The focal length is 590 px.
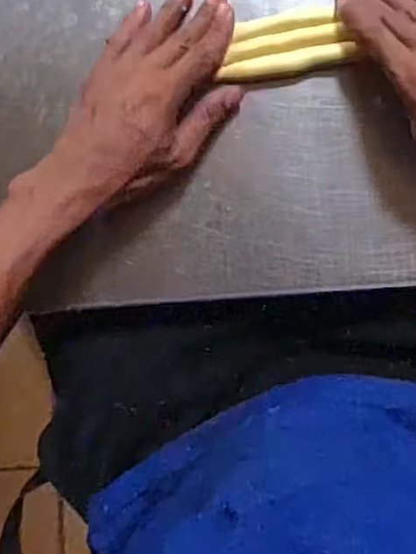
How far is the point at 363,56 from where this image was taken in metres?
0.384

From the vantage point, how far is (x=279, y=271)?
16.83 inches

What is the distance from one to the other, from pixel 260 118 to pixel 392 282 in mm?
145

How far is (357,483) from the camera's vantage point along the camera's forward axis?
43.8 centimetres

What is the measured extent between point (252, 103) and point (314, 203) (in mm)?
83

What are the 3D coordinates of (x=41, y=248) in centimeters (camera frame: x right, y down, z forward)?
(-9.8, -1.8, 35.8)

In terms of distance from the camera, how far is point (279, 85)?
1.311 feet

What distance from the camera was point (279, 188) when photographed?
420 millimetres

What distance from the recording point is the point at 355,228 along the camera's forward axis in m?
0.417

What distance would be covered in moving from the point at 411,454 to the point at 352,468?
4.1cm

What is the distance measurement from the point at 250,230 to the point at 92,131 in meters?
0.133

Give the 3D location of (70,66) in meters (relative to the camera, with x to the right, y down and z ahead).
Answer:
(-0.105, -0.158, 0.426)

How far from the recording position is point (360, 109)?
0.398 meters

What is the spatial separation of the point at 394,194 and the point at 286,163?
78 mm

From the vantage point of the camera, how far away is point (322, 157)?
0.412 m

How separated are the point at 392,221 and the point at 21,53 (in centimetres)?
29.9

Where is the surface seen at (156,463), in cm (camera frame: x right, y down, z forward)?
(-3.6, 12.8, 47.1)

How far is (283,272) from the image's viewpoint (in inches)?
16.83
